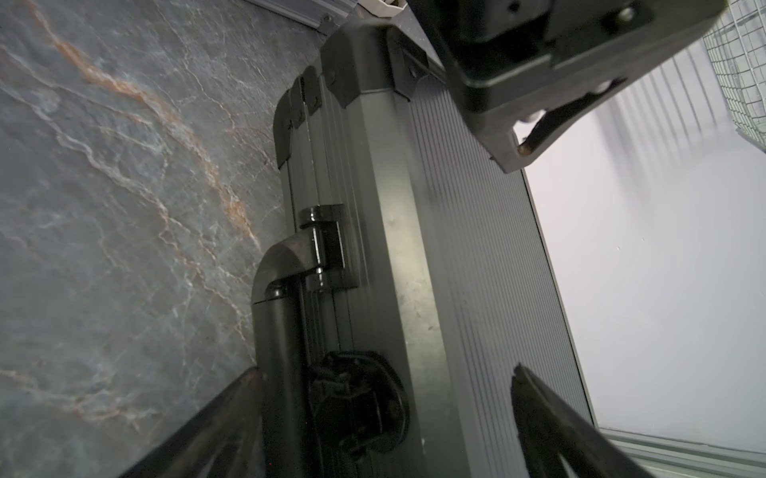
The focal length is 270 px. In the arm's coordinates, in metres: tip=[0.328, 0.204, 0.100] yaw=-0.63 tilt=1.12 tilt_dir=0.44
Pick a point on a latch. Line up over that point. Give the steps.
Latch: at (356, 404)
Spot straight below the gripper: (378, 385)
Error right in the image ≈ -0.002 m
Error up in the image ≈ -0.006 m
Image right, in the arm's axes = (cos(yaw), sin(yaw)) = (cos(-0.63), sin(-0.63)) = (0.808, -0.589)
Image up, in the arm's axes = (-sin(yaw), cos(yaw)) = (0.589, 0.808)
Move = error right × image right + error up × image up = -0.002 × (0.808, -0.589) + (-0.006) × (0.589, 0.808) = (-0.005, -0.004) m
Goal = tip + move = (0.328, 0.204) + (-0.005, -0.004) = (0.323, 0.200) m
Length of the move = √((-0.005)² + (-0.004)²) = 0.006 m
Lined up before the move (within 0.02 m)? 0.006 < 0.02, so yes
